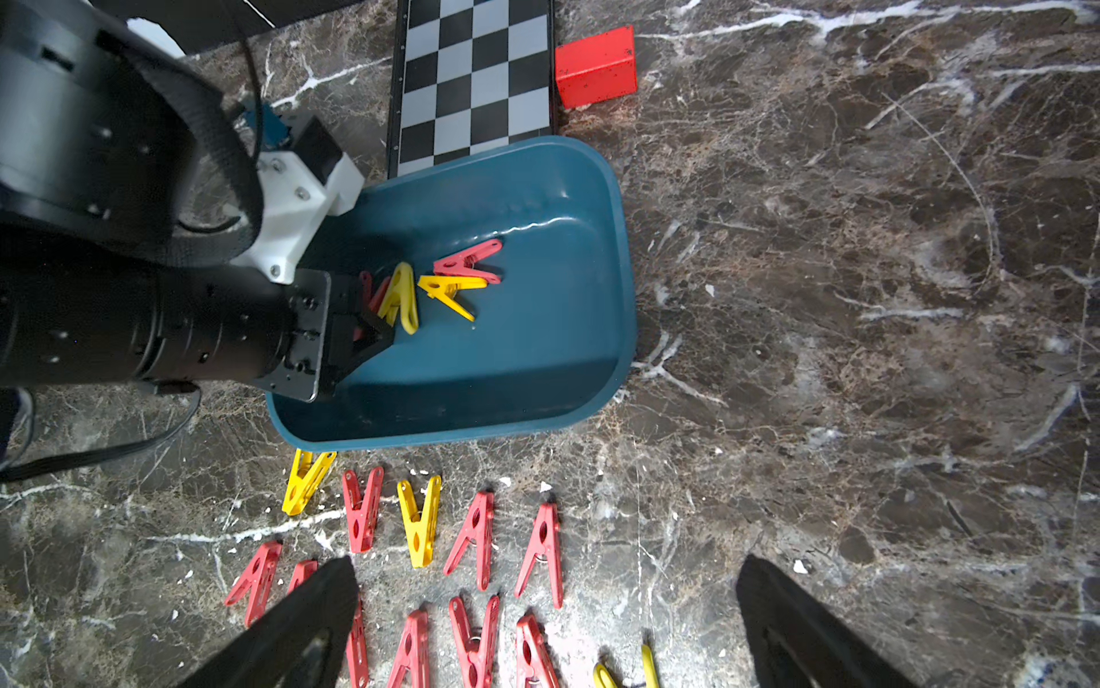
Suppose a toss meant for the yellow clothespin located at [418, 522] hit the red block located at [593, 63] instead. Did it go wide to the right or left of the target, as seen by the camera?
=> right
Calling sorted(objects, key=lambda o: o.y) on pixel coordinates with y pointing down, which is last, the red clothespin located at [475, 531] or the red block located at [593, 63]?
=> the red clothespin
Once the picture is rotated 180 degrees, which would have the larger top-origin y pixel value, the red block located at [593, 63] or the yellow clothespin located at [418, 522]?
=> the red block
